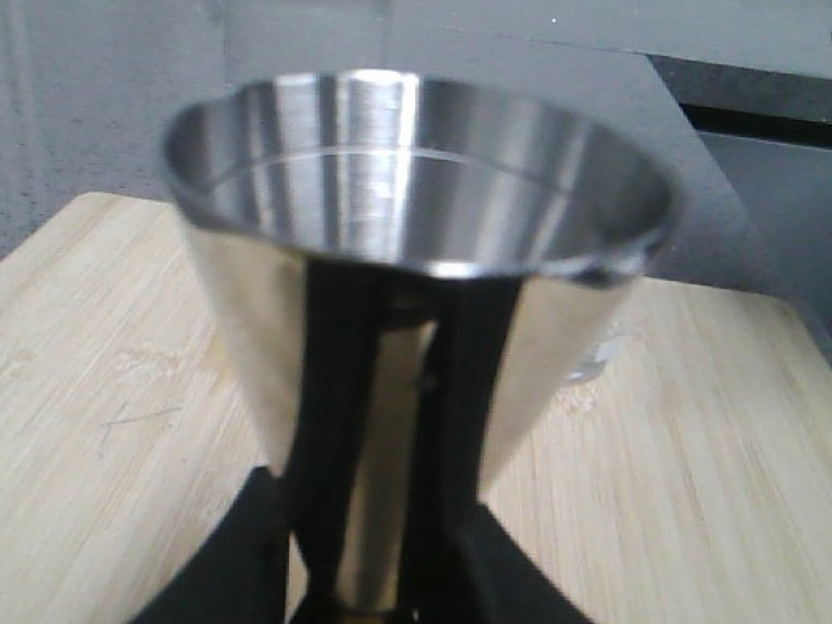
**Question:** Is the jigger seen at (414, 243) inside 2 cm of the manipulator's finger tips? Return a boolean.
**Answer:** false

